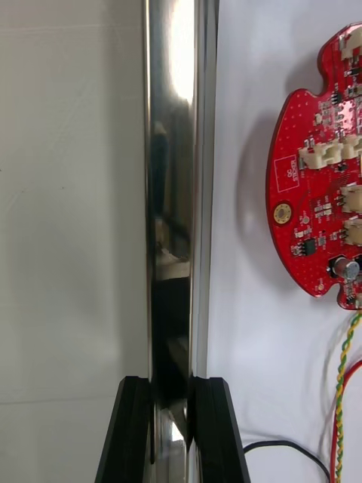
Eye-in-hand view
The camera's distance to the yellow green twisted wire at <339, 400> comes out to 133 mm.
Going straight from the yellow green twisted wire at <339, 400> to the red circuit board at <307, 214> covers 98 mm.
